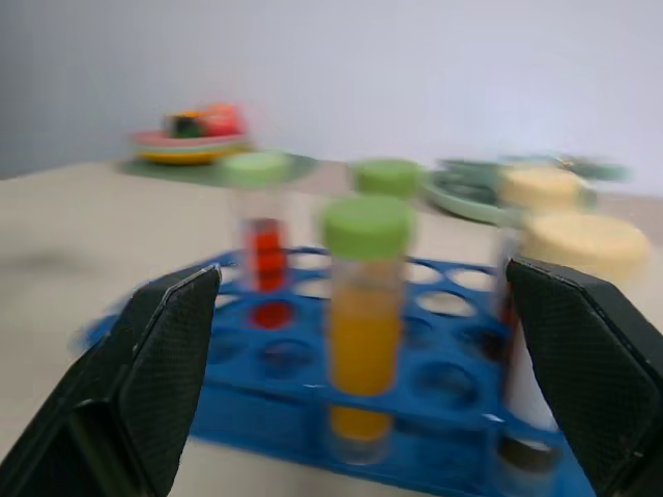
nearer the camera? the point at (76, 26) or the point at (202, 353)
The point at (202, 353)
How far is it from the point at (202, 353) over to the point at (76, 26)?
About 1.011 m
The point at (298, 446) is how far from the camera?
About 0.180 m
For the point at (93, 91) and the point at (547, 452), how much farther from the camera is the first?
About 0.732 m
